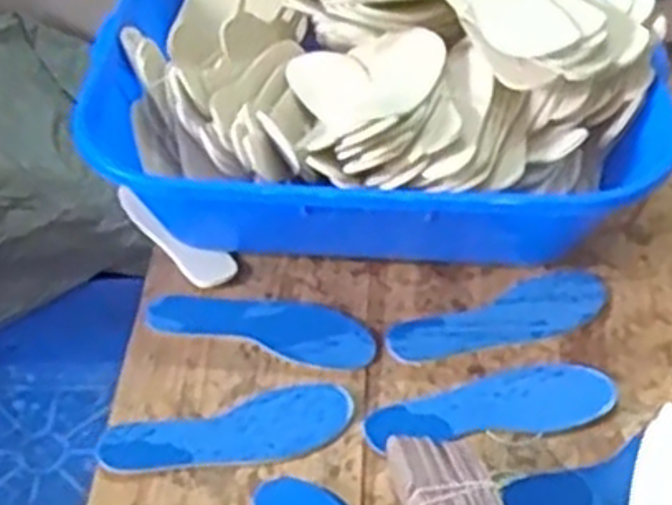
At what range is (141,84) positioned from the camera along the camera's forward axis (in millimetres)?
1212

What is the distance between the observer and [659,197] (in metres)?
1.268

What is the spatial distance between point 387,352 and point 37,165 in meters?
0.973

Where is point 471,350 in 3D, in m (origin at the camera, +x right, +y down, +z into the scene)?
(0.137, 0.100, 1.095)

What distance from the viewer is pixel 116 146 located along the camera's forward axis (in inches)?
43.17

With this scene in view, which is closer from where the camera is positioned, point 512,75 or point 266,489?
point 266,489

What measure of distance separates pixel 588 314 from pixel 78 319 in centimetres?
116.0

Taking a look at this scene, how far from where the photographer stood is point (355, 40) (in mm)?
1201

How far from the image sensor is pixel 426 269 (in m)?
1.190

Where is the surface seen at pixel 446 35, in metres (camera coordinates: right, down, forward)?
(0.123, -0.243, 1.204)

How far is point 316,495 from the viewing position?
0.950 meters

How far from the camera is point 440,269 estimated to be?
1.191 meters

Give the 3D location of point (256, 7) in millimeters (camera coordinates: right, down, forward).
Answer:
(-101, -311, 1351)

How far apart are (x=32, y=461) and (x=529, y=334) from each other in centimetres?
112.8

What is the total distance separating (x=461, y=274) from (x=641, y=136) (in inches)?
9.39

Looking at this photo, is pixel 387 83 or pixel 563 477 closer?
pixel 563 477

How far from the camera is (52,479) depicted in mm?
1878

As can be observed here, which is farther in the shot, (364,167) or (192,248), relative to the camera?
(192,248)

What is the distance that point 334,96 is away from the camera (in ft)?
3.750

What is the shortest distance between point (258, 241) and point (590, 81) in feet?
1.272

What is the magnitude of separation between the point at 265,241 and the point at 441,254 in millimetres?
192
